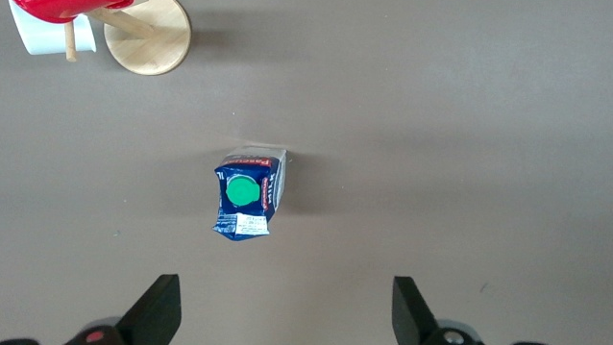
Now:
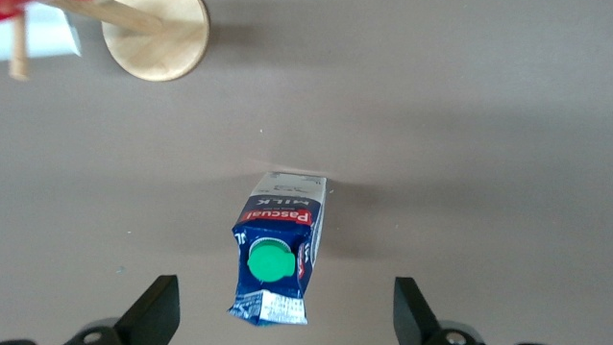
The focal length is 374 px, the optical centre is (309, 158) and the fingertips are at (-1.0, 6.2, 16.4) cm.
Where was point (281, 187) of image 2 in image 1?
[249, 152]
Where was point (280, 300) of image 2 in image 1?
[249, 219]
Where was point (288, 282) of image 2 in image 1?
[255, 205]
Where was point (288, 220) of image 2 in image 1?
[254, 164]
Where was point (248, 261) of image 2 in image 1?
[226, 191]
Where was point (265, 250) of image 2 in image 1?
[238, 182]
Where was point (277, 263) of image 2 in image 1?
[247, 191]
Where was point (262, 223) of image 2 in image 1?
[236, 166]
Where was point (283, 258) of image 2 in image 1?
[251, 187]
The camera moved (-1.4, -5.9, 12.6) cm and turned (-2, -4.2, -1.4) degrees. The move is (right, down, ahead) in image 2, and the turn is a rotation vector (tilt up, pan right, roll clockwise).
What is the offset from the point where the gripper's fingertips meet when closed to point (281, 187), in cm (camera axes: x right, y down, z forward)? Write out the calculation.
Match in image 1: (249, 152)
Lens distortion: small
Without the rotation = (249, 152) rotated by (2, 4.2, 1.4) degrees = (277, 138)
Shift in y = 138 - 187 = -49 px
Pixels from centre = 138 - 158 = -20 px
Depth = (focal length × move down - pixels from centre × move ahead) / shift = (374 × (-5.9) - (-20) × 12.6) / (-49) = (-2206.6 - (-252)) / (-49) = -1954.6 / (-49) = 39.9 cm
Right of the camera = (x - centre x) × depth / focal length = (281 - 309) × 39.9 / 374 = -3.0 cm
Down from the camera = (y - centre y) × depth / focal length = (187 - 158) × 39.9 / 374 = 3.1 cm
Offset = (right, down, depth) - fingertips = (-3.0, 3.1, 39.9) - (-1.0, 6.2, 16.4) = (-2.0, -3.1, 23.5) cm
Between the fingers? no
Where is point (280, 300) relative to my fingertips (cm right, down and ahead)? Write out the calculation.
Match in image 1: (249, 219)
Lens distortion: small
Without the rotation = (249, 219) rotated by (2, 4.2, 1.4) degrees = (276, 204)
Shift in y = 204 - 300 = -96 px
Pixels from centre = 204 - 158 = 46 px
Depth = (focal length × move down - pixels from centre × move ahead) / shift = (374 × (-5.9) - 46 × 12.6) / (-96) = (-2206.6 - 579.6) / (-96) = -2786.2 / (-96) = 29.0 cm
Right of the camera = (x - centre x) × depth / focal length = (280 - 309) × 29.0 / 374 = -2.2 cm
Down from the camera = (y - centre y) × depth / focal length = (300 - 158) × 29.0 / 374 = 11.0 cm
Offset = (right, down, depth) - fingertips = (-2.2, 11.0, 29.0) - (-1.0, 6.2, 16.4) = (-1.2, 4.8, 12.6) cm
Between the fingers? no
